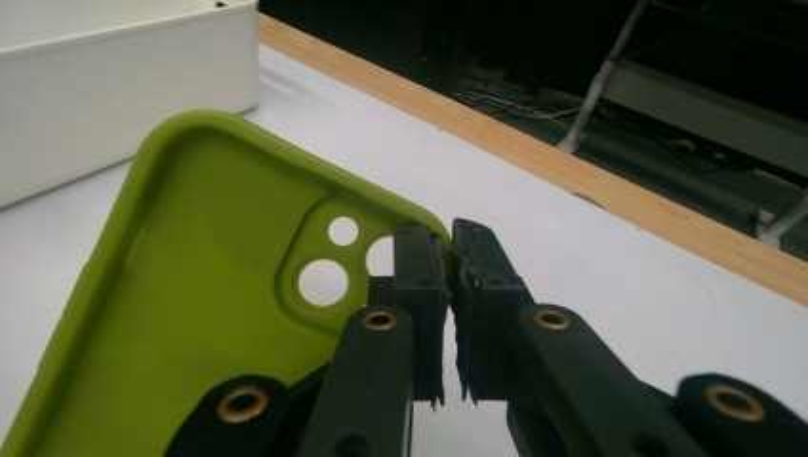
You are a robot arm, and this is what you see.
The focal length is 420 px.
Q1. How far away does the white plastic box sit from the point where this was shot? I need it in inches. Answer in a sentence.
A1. It's about 10.0 in away.

